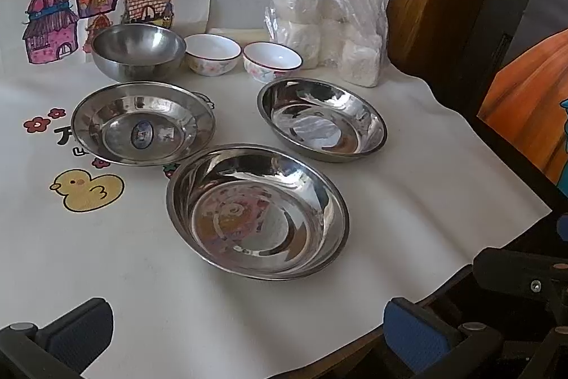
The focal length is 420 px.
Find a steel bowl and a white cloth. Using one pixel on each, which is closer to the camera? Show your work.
Steel bowl: at (260, 215), depth ≈ 40.5 cm
White cloth: at (0, 253), depth ≈ 31.7 cm
Depths: 31.7 < 40.5
Closer: white cloth
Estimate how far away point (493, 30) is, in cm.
73.9
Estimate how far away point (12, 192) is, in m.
0.366
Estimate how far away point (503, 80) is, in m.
0.766
